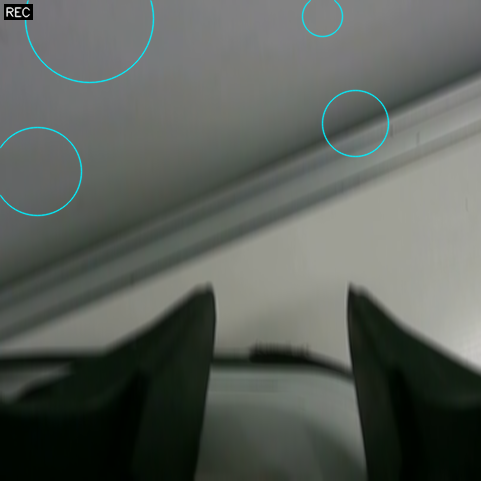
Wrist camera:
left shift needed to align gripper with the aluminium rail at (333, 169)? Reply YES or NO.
NO
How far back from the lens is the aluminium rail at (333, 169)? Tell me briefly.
39 centimetres, roughly.
